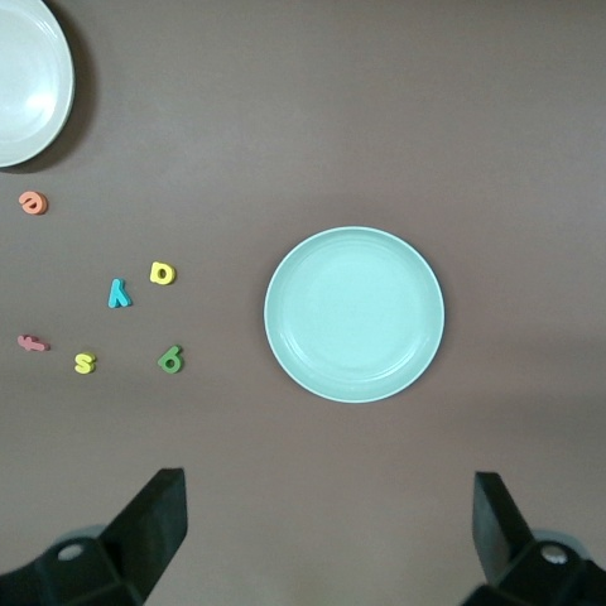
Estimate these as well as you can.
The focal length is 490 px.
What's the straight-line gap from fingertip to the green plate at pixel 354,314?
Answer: Roughly 0.400 metres
